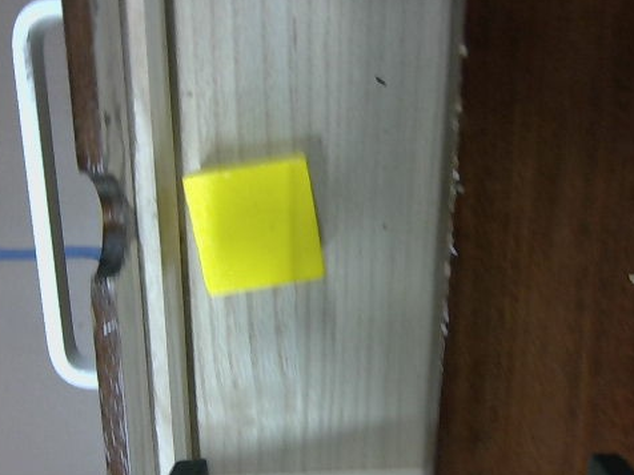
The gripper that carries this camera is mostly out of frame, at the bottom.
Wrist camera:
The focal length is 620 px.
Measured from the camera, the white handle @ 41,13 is 24 centimeters away.
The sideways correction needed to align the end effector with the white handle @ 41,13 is 13 centimeters left.
